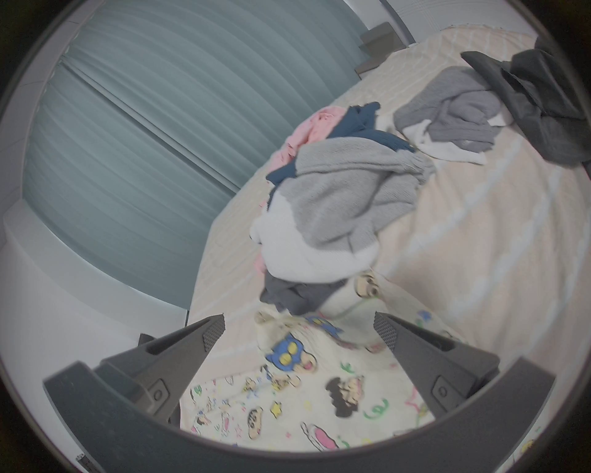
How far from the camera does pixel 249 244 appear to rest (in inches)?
17.68

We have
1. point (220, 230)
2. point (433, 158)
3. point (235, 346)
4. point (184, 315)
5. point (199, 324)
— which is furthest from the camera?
point (184, 315)

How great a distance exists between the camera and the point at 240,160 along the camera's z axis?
3.334 ft

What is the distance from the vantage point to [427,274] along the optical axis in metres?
0.129

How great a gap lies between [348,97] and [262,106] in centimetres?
57.2

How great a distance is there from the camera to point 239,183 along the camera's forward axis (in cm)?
110.4

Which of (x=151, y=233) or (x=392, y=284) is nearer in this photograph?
(x=392, y=284)

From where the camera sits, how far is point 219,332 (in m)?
0.083

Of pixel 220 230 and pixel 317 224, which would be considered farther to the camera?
pixel 220 230

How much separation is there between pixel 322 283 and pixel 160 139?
1284 mm

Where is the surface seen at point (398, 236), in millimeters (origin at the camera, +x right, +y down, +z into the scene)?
(123, 0, 170)

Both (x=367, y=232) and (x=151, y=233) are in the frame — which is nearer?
(x=367, y=232)

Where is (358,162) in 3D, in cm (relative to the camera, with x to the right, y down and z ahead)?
(7.6, -8.9, 17.4)

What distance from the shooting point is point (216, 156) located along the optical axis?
948 mm

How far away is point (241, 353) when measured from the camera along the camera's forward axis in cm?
24.5

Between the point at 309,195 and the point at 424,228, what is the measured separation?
14.1 cm

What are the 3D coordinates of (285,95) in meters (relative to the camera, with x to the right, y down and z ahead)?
(-0.063, -0.941, 0.850)

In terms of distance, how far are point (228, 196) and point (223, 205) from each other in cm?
8.5

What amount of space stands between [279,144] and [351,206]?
107.8 centimetres

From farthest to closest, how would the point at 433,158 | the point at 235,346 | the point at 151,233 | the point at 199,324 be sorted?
the point at 151,233 → the point at 235,346 → the point at 433,158 → the point at 199,324

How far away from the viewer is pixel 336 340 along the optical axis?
5.47 inches

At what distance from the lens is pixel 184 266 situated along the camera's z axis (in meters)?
1.393

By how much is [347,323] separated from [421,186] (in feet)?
0.646
